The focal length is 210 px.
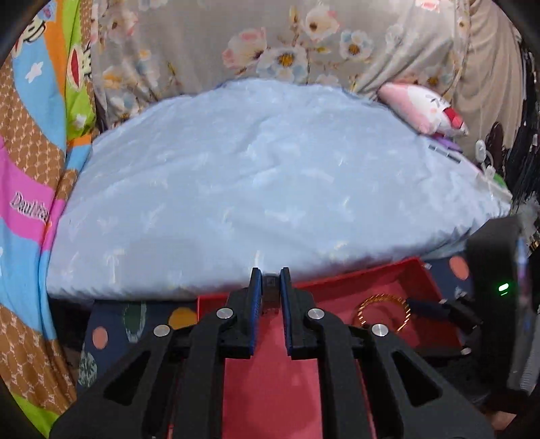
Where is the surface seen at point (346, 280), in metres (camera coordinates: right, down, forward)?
(0.074, 0.059, 0.186)

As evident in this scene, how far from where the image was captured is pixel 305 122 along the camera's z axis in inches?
20.62

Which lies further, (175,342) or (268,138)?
(268,138)

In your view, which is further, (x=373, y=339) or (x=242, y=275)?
(x=242, y=275)

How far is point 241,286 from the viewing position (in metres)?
0.193

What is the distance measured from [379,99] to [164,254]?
1039 mm

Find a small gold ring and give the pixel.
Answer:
(383, 309)

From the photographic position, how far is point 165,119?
55.9cm

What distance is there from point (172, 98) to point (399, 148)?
84.0 centimetres

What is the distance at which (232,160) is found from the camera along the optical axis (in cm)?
35.3

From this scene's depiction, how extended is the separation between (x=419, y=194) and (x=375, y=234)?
6.67 inches

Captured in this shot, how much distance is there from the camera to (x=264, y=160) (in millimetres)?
353

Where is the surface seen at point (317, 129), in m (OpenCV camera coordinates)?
(0.121, -0.232, 0.489)

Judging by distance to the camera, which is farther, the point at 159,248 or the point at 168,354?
the point at 159,248

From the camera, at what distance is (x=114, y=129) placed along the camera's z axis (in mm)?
520

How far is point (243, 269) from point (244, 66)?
0.831m

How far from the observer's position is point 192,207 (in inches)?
10.43

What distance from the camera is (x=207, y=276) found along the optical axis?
0.196 m

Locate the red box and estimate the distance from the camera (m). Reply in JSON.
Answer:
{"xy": [381, 274], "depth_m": 0.195}
